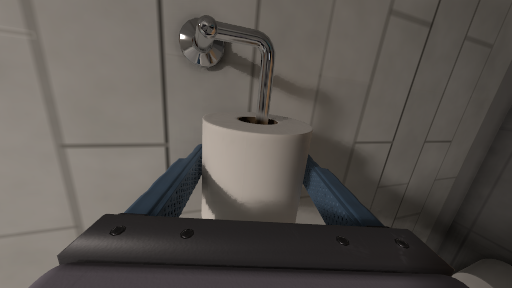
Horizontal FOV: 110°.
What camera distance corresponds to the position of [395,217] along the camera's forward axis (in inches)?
17.68

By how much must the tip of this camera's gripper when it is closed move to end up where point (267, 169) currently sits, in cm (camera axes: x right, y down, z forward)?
(1.2, 0.3, -7.9)

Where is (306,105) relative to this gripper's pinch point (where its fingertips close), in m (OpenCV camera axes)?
(0.078, -0.072, 0.059)

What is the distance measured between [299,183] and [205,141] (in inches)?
3.41

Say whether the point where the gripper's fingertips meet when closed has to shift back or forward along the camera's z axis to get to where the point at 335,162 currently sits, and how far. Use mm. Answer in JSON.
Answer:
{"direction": "forward", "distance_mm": 115}

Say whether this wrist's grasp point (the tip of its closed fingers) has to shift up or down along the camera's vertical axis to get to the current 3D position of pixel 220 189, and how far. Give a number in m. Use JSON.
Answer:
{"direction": "down", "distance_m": 0.020}

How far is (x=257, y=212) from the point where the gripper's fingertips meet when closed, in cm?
7.8

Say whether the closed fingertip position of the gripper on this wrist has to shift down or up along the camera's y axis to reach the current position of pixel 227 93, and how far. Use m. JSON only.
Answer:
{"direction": "up", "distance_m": 0.078}

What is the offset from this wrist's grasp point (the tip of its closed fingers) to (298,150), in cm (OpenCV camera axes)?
(3.5, -1.1, -7.1)

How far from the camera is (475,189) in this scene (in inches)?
20.67

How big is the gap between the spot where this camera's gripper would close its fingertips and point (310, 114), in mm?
124

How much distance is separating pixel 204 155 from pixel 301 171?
8.3 centimetres

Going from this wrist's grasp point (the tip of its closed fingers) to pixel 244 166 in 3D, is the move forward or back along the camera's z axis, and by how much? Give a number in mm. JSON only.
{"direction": "back", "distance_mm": 79}

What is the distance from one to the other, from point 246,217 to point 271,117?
0.11 m

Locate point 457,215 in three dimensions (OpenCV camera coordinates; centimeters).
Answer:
(62.3, 22.1, 56.1)

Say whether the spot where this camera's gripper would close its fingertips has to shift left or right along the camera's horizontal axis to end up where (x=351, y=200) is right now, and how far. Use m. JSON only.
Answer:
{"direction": "right", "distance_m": 0.065}

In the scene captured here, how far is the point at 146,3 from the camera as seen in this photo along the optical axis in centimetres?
17.4

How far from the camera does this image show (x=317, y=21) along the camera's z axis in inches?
9.18

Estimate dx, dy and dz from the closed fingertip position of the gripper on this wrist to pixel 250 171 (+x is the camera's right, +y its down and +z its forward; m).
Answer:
(0.000, 0.004, -0.078)

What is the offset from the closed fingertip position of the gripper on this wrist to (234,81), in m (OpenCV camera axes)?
(-0.023, -0.092, 0.015)
